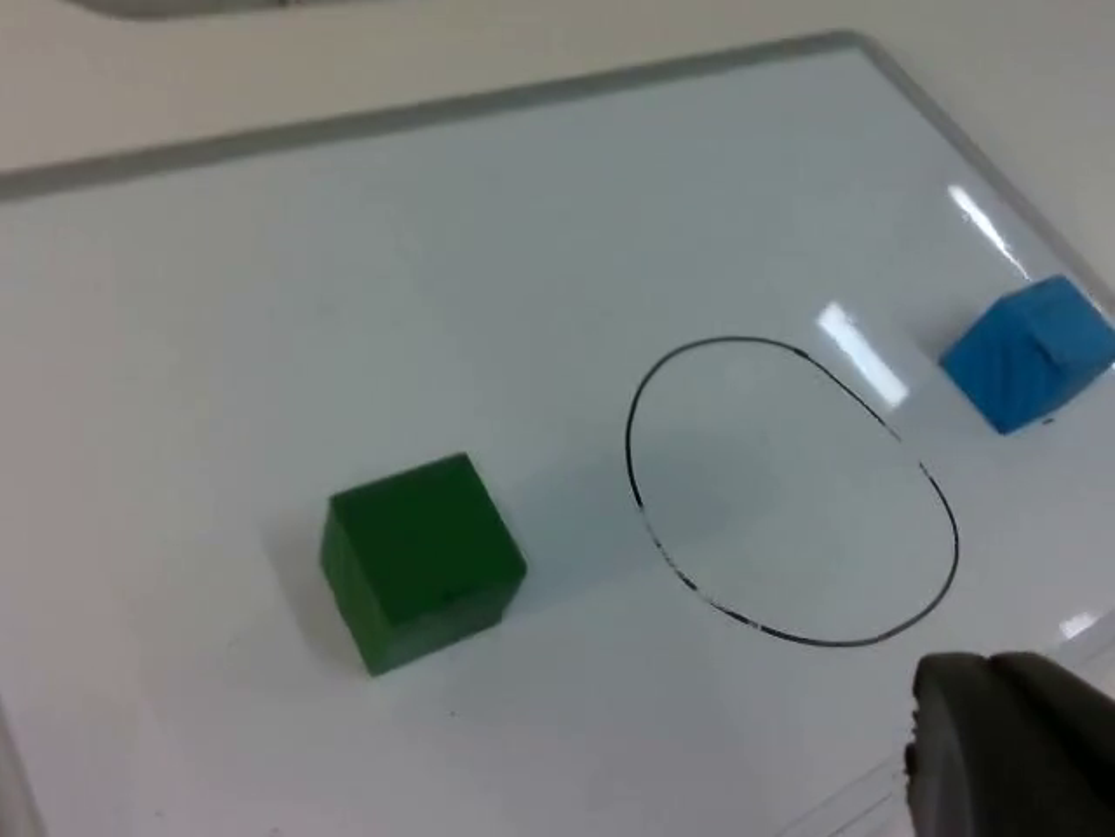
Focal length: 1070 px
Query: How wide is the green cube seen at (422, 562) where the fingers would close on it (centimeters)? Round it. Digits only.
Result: 6
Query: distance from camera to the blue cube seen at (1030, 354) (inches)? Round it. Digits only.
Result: 19
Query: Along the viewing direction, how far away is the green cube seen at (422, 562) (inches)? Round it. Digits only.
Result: 13
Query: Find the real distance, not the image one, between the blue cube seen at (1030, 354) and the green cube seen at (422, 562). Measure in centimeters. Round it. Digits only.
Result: 31
